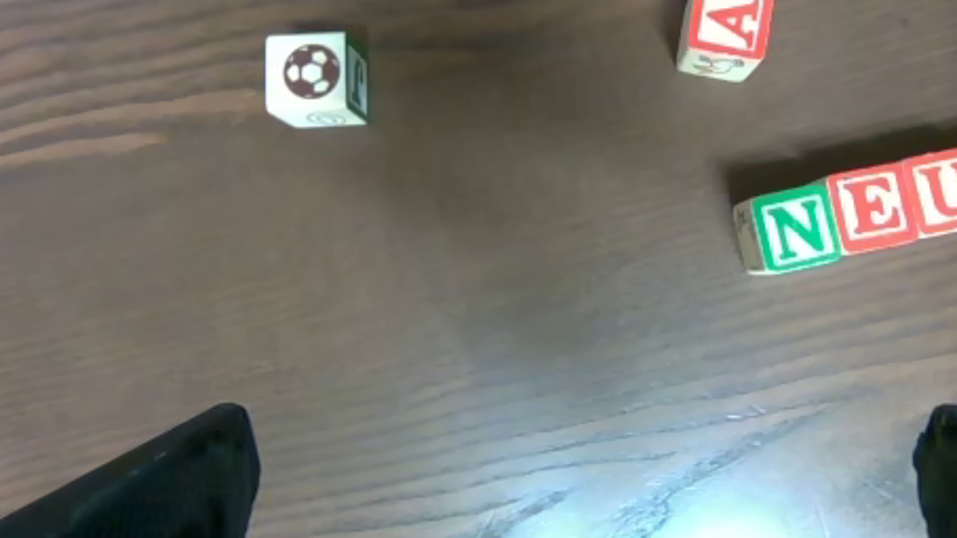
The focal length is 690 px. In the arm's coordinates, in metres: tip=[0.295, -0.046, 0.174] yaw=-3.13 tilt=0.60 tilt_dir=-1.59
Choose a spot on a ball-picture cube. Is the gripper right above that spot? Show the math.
Ball-picture cube: pixel (315, 74)
Going straight down, the gripper lands at: (566, 353)
Error right in the picture ≈ -0.095 m
Error up in the picture ≈ 0.102 m
Picture right, in the arm's axes = (cos(yaw), sin(yaw)) = (cos(-3.13), sin(-3.13)) = (-1.000, -0.012)
Picture up, in the arm's axes = (-sin(yaw), cos(yaw)) = (0.012, -1.000)
Move = error right × picture right + error up × picture up = -0.095 × (-1.000, -0.012) + 0.102 × (0.012, -1.000) = (0.096, -0.101) m
Goal = tip + move = (0.295, -0.046) + (0.096, -0.101) = (0.391, -0.147) m
Distance to move = √(0.096² + (-0.101)²) = 0.139 m
Lined up (within 0.02 m)? 0.139 ≥ 0.02, so no
